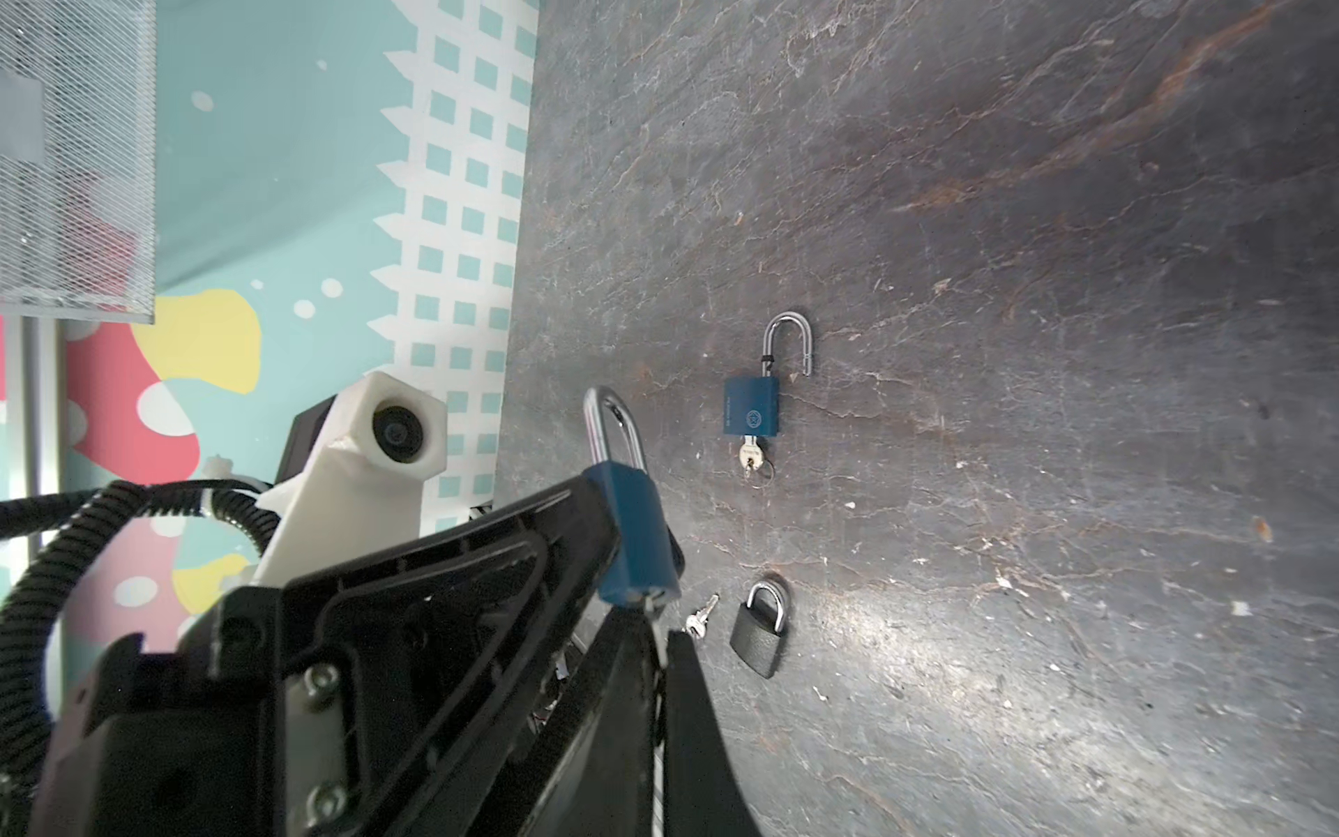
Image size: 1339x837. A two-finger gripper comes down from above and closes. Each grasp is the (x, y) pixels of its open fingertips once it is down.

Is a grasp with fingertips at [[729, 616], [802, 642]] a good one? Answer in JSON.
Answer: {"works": true}

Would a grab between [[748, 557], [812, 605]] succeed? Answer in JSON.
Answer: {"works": false, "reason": "slips"}

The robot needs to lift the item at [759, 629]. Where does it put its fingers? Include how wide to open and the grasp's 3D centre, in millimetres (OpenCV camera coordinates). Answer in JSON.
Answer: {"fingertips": [[735, 594], [801, 651]], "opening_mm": 53, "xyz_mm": [67, 128, 291]}

